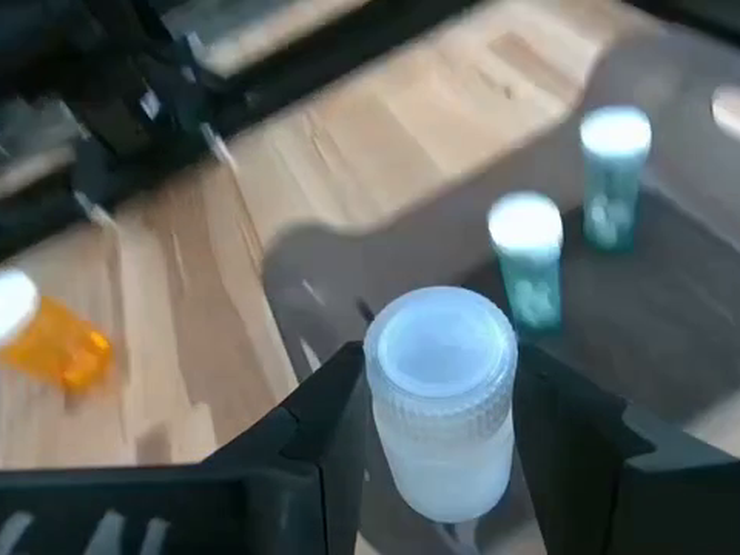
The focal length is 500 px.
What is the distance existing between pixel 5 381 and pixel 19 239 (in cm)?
12.6

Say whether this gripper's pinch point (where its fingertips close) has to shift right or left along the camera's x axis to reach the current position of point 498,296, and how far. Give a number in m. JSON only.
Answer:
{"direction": "right", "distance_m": 0.045}

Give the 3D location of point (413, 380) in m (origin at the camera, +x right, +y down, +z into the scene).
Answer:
(0.009, 0.020, 0.098)

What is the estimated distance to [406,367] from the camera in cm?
9.9

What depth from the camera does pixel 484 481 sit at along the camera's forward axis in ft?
0.392

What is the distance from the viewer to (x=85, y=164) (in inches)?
15.98

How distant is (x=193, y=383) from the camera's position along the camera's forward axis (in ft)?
0.899

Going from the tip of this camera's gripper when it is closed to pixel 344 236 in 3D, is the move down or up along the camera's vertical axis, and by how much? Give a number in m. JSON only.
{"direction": "up", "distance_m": 0.043}

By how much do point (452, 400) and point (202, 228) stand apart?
293mm

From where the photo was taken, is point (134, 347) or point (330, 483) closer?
point (330, 483)

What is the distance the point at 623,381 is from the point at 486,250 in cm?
9.3

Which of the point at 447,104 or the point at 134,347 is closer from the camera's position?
the point at 134,347

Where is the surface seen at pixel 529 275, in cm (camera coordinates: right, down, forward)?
(6.1, -0.1, 18.8)

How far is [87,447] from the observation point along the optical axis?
27.3cm

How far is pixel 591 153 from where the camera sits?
192 mm

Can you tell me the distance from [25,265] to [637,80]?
456 mm

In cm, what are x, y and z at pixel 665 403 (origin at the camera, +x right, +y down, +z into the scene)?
(11.5, 4.9, 18.7)

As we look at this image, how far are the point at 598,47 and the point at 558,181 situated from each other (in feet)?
0.421

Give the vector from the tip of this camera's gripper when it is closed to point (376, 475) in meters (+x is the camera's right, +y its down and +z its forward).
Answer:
(-0.014, 0.064, 0.100)

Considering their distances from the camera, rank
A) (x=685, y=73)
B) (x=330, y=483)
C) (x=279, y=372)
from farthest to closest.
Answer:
(x=685, y=73) → (x=279, y=372) → (x=330, y=483)

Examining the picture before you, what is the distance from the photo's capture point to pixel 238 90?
16.37 inches

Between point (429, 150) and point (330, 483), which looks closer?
point (330, 483)

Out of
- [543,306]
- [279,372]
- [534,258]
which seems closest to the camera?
[534,258]

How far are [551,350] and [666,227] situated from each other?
0.278 feet

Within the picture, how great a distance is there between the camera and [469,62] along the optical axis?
0.365 metres

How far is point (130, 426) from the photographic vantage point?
0.271 metres

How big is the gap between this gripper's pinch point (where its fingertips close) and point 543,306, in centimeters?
11.2
